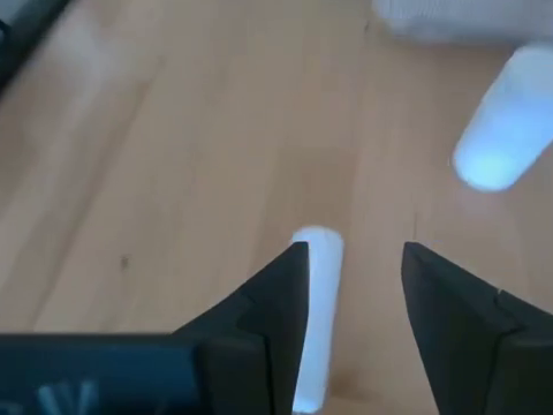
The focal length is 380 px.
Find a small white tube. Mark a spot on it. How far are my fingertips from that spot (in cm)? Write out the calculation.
Where the fingertips would meet: pixel (356, 272), depth: about 10.9 cm
Small white tube: pixel (542, 87), depth: about 16.0 cm
Ahead = object depth - fingertip depth = 16.0 - 10.9 = 5.1 cm
Right of the fingertips: about 8.5 cm
Down from the fingertips: about -7.1 cm
Straight-line distance = sqrt(ahead^2 + right^2 + down^2) = sqrt(5.1^2 + 8.5^2 + (-7.1)^2) = 12.2 cm
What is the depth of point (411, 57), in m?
0.27
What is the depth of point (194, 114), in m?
0.23
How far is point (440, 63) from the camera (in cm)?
26.7
